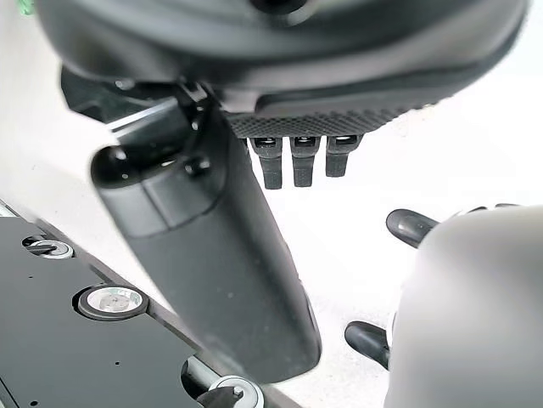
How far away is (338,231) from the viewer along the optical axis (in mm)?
607

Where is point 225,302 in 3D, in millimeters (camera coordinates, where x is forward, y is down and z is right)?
(77, 27, -14)

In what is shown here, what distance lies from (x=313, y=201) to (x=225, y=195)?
57.0 centimetres

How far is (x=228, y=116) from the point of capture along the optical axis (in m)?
0.07

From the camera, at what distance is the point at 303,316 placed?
97 mm

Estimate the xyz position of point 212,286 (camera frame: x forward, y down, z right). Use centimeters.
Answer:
(7.3, 2.2, -1.7)

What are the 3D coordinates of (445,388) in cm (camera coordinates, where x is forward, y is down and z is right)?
(9.2, 6.5, 6.4)

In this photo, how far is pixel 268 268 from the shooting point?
3.12 inches

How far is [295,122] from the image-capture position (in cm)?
8.1

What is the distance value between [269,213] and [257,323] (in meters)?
0.04

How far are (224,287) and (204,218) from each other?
24mm

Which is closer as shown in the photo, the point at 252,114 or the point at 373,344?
the point at 252,114

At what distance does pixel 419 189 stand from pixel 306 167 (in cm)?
44.9

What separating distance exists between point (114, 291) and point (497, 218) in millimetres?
836

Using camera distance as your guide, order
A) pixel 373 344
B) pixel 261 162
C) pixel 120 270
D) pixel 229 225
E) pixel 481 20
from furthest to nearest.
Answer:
pixel 120 270, pixel 373 344, pixel 261 162, pixel 229 225, pixel 481 20

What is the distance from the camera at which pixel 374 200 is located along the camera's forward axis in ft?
1.86

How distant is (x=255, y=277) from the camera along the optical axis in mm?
77

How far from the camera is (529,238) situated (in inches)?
2.71

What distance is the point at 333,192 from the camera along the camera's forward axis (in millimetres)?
599

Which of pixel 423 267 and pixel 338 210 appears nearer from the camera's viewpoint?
pixel 423 267

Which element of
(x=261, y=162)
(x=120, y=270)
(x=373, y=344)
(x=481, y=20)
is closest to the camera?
(x=481, y=20)
